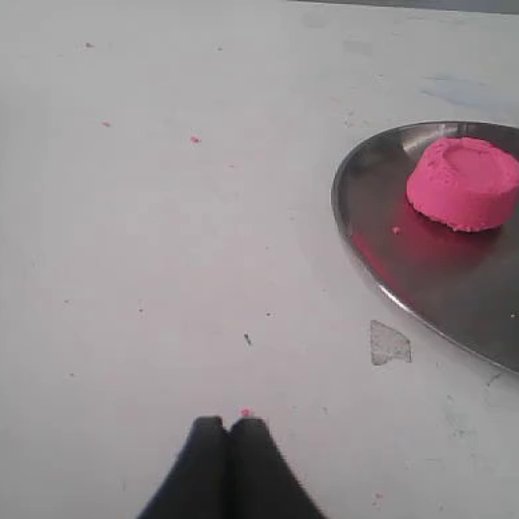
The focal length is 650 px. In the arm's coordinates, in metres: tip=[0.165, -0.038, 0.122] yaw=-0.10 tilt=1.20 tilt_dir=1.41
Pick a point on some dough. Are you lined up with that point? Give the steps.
Dough: pixel (466, 183)
Going straight down, the gripper lands: below the picture
Gap right in the picture ≈ 0.163 m
Gap up in the picture ≈ 0.271 m
Picture right, in the arm's axes = (cos(yaw), sin(yaw)) = (cos(-0.10), sin(-0.10)) = (0.995, -0.100)
Picture up, in the arm's axes = (-sin(yaw), cos(yaw)) = (0.100, 0.995)
Move = gap right * picture right + gap up * picture up = 0.163 * (0.995, -0.100) + 0.271 * (0.100, 0.995) = (0.189, 0.253) m
New position = tip + move = (0.165, -0.038) + (0.189, 0.253) = (0.354, 0.215) m
Distance to move = sqrt(0.189^2 + 0.253^2) = 0.316 m
Lined up (within 0.02 m)? 0.316 >= 0.02, so no
